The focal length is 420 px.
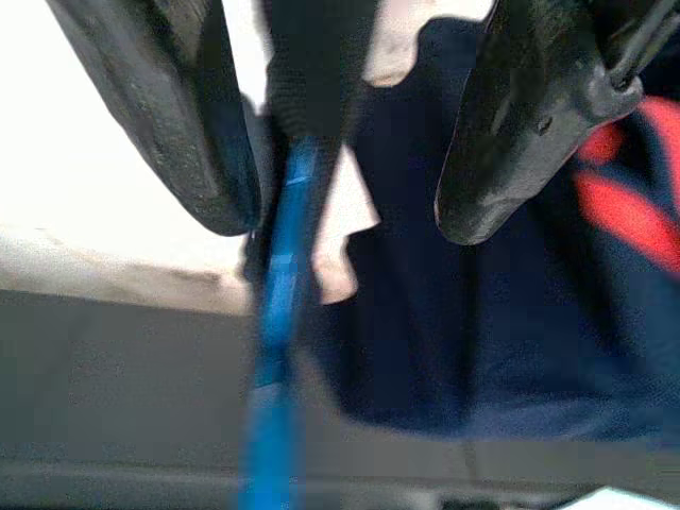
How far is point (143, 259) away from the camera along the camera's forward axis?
1.033 metres

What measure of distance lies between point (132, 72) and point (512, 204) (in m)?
0.065

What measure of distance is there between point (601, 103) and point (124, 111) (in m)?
0.067

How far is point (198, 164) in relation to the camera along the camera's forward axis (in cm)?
6.8

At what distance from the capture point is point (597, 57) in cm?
5.6

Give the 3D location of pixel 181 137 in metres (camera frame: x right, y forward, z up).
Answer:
(-0.024, 0.062, 0.018)

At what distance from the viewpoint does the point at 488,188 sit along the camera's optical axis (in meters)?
0.076

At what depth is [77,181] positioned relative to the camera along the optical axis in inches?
35.61

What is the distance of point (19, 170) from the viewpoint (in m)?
0.885

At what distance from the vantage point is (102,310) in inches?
33.90

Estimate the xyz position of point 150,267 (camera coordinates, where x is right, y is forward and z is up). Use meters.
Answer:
(-0.477, 1.048, -0.019)

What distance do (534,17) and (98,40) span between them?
0.190 feet

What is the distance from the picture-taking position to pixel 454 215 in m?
0.090

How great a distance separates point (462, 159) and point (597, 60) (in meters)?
0.027

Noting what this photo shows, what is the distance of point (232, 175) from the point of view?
0.245 feet

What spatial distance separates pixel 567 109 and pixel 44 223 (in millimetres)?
1152

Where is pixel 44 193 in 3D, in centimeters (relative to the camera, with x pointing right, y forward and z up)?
(-65.4, 91.9, 14.4)
